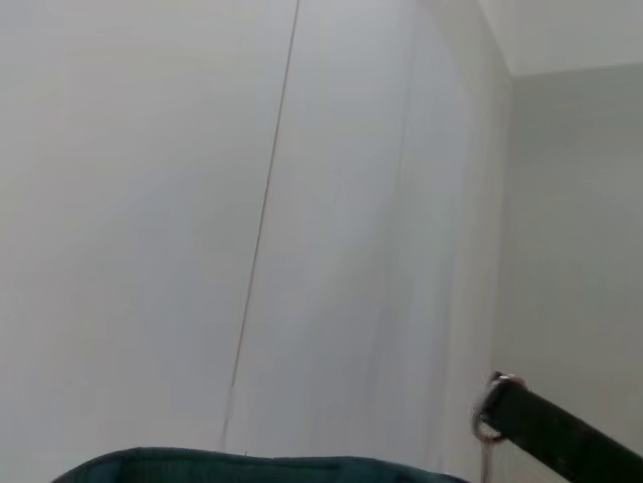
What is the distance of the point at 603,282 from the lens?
1.44 metres

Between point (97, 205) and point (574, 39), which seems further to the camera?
point (574, 39)

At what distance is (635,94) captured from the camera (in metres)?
1.52

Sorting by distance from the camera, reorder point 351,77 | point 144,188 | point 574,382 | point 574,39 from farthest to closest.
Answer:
point 574,39 → point 574,382 → point 351,77 → point 144,188

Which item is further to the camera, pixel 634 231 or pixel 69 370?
pixel 634 231

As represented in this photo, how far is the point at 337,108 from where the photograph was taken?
2.808 ft

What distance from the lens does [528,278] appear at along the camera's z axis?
154.4cm

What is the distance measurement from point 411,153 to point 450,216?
9.60 inches

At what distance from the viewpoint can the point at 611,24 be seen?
160.6cm

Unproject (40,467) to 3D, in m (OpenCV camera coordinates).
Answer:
(-0.207, 0.169, 0.467)

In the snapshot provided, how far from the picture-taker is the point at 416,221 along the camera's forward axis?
1116 mm

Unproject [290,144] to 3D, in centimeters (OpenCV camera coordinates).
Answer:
(-3.0, -12.3, 75.5)

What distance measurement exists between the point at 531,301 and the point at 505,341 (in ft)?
0.39

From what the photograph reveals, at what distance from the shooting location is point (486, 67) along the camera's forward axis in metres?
1.49

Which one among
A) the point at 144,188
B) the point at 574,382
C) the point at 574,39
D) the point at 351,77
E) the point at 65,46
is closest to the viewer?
the point at 65,46

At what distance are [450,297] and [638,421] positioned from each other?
19.26 inches

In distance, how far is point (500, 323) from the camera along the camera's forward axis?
1553 mm

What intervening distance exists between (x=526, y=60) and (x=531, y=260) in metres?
0.57

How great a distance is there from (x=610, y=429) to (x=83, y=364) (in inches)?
48.35

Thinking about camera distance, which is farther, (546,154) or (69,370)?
(546,154)

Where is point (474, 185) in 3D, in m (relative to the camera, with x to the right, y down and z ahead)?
(0.369, -0.136, 1.418)

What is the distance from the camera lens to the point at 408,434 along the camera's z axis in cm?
110.2

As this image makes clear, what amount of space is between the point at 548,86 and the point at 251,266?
1.28m
